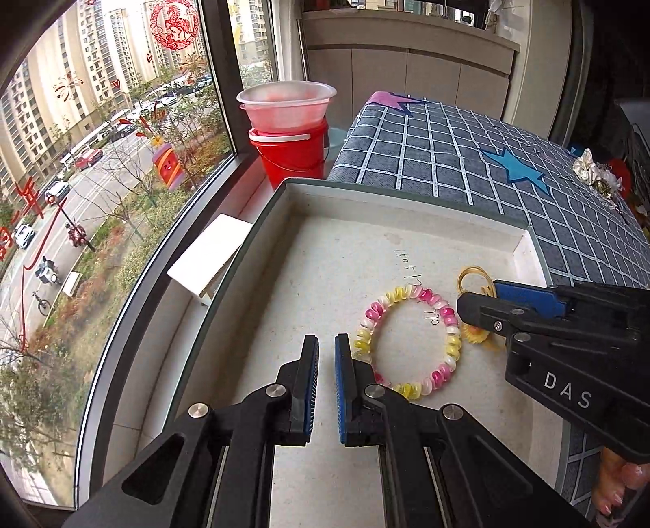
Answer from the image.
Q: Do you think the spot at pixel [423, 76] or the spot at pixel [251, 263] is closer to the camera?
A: spot at pixel [251, 263]
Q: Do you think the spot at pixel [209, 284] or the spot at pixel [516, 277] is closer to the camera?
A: spot at pixel [516, 277]
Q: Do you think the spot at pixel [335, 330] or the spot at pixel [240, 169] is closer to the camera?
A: spot at pixel [335, 330]
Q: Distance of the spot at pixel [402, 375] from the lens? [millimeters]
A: 128
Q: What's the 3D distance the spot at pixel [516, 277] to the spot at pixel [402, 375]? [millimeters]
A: 131
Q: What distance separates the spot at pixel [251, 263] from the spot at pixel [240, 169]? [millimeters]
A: 1028
